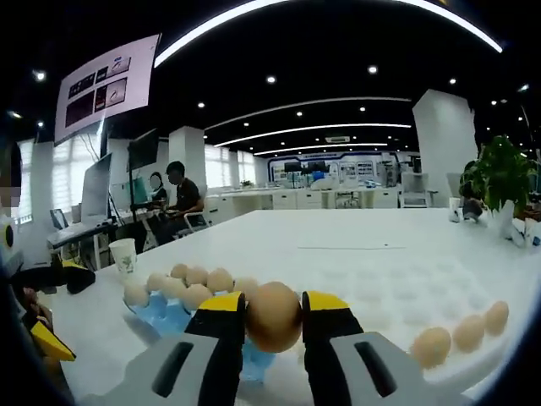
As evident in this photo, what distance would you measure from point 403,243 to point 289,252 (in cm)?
31.9

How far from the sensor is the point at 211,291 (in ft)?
0.73

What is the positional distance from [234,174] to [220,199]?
2689mm

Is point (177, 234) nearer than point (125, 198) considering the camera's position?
Yes

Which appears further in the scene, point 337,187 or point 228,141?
point 228,141

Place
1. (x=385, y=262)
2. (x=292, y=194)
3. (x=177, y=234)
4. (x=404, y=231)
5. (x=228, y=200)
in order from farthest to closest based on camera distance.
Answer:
1. (x=228, y=200)
2. (x=292, y=194)
3. (x=177, y=234)
4. (x=404, y=231)
5. (x=385, y=262)

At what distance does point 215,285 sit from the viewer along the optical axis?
8.82 inches

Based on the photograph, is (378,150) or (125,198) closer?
(125,198)

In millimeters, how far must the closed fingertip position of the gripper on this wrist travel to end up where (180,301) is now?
156

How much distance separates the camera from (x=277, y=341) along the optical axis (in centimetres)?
8.4

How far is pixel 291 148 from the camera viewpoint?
5390 mm

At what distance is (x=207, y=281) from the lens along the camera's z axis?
9.29 inches

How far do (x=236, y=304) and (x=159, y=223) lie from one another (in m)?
2.19

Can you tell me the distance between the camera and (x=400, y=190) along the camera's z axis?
2298 millimetres

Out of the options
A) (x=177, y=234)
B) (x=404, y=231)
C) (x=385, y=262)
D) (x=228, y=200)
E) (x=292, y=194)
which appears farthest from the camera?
(x=228, y=200)

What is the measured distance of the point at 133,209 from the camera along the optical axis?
131.5 cm

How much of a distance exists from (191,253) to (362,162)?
5.74 metres

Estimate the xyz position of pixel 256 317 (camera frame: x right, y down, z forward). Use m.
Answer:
(-0.010, 0.063, 0.090)

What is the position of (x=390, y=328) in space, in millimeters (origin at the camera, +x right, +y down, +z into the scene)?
(142, 144, 145)

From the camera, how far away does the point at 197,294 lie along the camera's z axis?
184 mm

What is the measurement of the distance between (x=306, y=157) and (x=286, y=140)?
831 mm

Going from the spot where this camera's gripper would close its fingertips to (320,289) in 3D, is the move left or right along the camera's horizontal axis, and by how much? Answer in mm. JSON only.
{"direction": "right", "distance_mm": 66}

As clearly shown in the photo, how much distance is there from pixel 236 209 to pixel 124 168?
3.31 meters

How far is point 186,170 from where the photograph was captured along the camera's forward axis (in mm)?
3931

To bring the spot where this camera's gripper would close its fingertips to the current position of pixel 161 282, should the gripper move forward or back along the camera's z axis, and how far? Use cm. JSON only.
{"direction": "forward", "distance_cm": 8.7}

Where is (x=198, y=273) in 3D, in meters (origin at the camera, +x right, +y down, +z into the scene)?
(-0.115, 0.098, 0.244)

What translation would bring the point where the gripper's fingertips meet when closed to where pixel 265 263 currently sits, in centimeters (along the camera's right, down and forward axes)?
(-3.1, 6.5, 26.1)
